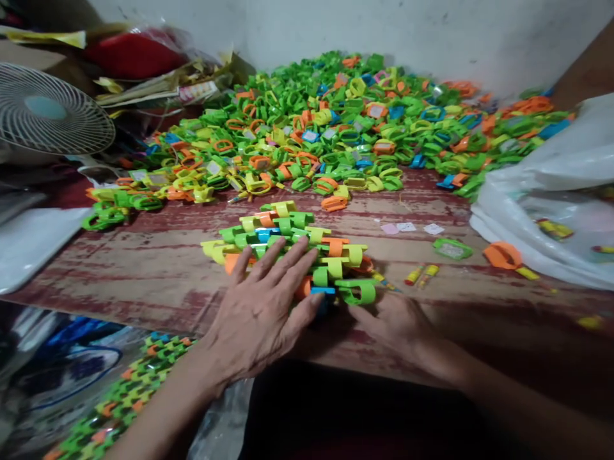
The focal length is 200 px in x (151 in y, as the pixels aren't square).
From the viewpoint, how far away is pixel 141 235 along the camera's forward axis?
456 mm

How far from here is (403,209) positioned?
0.44m

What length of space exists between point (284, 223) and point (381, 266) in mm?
195

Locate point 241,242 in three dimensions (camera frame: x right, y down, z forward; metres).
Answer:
(-0.085, 0.021, 0.264)

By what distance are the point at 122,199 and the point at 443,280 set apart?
70.5 centimetres

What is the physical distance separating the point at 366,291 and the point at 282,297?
8.2 centimetres

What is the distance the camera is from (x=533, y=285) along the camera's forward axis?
0.958ft

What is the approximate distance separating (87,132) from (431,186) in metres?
0.86

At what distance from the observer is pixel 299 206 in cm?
47.7

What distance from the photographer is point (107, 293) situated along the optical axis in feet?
1.17

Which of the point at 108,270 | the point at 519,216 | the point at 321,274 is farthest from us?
the point at 108,270

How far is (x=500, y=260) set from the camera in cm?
31.3

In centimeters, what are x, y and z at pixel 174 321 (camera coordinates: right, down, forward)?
(-19.8, 18.3, 30.8)

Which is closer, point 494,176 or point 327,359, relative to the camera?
point 327,359

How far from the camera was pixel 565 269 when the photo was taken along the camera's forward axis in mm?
286

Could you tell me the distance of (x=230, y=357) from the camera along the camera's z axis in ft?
0.52

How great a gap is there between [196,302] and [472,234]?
1.690 ft

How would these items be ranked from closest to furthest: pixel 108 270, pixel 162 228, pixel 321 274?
pixel 321 274 < pixel 108 270 < pixel 162 228

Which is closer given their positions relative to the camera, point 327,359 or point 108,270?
point 327,359

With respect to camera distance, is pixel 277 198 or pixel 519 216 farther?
pixel 277 198

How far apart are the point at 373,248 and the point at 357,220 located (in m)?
0.10

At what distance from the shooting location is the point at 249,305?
0.18m

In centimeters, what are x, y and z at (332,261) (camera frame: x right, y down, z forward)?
(3.0, 4.8, 22.8)
